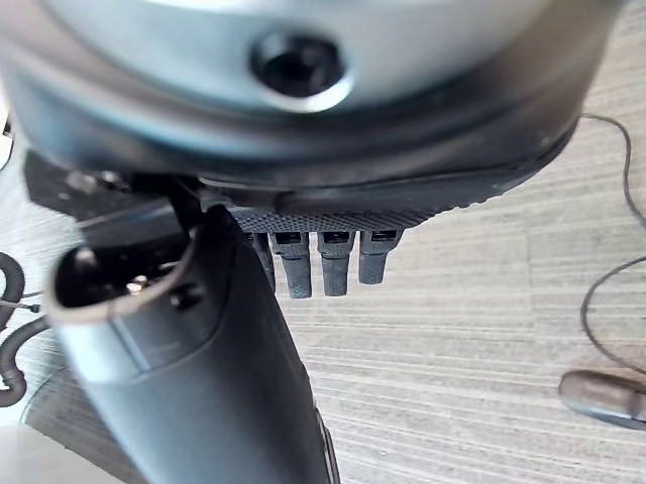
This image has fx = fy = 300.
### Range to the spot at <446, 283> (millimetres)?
~640 mm

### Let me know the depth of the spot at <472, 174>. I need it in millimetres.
~65 mm

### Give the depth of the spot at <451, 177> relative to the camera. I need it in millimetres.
~65 mm

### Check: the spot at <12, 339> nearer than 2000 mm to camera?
yes

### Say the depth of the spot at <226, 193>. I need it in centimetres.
~6.5 cm

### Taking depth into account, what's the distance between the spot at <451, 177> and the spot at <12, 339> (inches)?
~46.2 in

